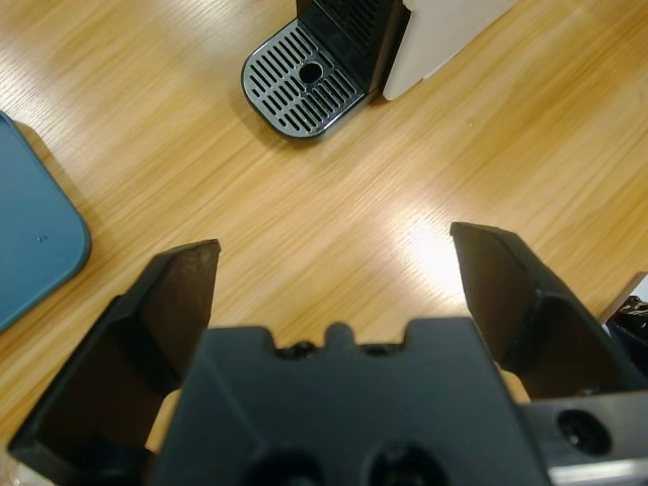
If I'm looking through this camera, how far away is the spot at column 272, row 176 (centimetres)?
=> 25.9 centimetres
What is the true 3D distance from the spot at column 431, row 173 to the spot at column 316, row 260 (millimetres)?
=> 130 millimetres
